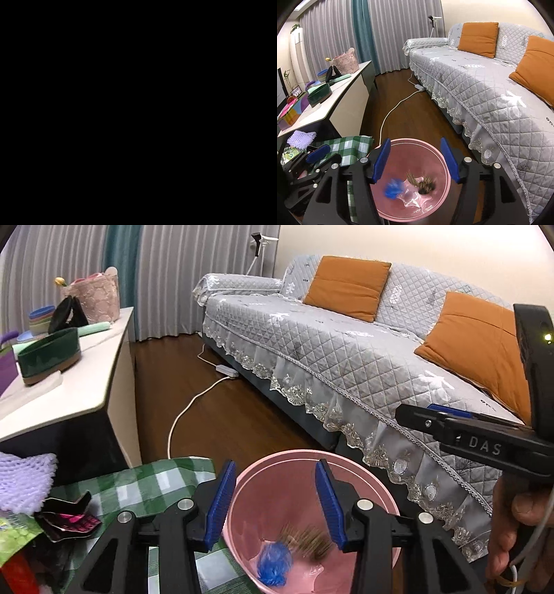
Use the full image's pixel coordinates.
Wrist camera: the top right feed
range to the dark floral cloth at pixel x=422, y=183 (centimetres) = 35
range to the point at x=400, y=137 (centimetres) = 70
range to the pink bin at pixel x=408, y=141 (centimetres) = 33
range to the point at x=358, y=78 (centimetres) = 63
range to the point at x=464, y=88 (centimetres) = 40
